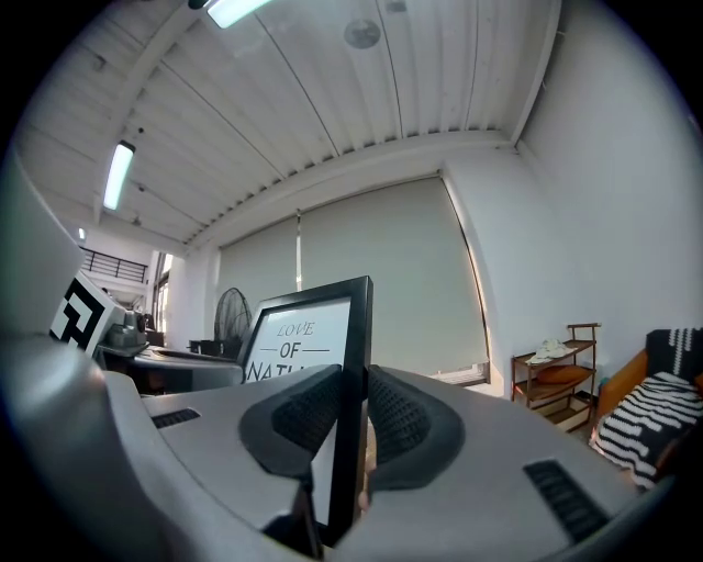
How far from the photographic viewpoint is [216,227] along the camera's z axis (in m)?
2.509

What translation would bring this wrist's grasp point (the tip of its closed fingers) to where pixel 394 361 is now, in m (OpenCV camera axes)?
(0.436, 0.776, 1.467)

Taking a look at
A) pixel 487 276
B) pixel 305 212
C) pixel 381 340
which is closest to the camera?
pixel 487 276

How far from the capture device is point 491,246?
1.267m

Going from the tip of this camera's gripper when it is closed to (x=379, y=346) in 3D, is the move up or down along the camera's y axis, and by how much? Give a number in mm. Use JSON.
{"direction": "down", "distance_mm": 632}

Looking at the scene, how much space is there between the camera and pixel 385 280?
1.766 meters

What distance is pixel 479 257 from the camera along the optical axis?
137.1 centimetres

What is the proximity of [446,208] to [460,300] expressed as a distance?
1063 millimetres

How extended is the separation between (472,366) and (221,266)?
13.944ft

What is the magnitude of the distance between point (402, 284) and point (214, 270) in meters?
3.381

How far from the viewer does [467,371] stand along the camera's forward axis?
4.814 ft

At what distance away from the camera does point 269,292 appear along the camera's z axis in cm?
221.9

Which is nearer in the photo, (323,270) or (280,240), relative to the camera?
(323,270)

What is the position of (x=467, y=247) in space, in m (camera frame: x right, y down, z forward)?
(1.224, -0.354, 1.559)

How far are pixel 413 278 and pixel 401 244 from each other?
1.329 feet

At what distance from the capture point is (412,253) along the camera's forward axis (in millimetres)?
1731

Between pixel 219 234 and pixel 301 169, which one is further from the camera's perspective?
pixel 219 234

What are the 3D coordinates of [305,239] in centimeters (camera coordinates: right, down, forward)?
(-63.8, -55.5, 218.3)

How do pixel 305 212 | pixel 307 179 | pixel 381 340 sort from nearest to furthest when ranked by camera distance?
pixel 381 340 → pixel 307 179 → pixel 305 212

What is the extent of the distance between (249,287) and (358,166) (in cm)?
232.2

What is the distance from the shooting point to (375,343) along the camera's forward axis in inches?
65.92

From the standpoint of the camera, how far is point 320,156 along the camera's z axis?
72.46 inches

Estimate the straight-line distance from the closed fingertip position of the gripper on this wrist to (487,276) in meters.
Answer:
1.699

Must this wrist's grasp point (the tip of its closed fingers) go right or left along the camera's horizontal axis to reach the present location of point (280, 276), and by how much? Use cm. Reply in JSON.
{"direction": "left", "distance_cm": 99.5}

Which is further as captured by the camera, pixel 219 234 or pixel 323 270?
pixel 219 234

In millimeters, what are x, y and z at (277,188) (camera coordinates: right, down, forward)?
(-1097, -1345, 2120)

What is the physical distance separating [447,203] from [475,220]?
1.569 ft
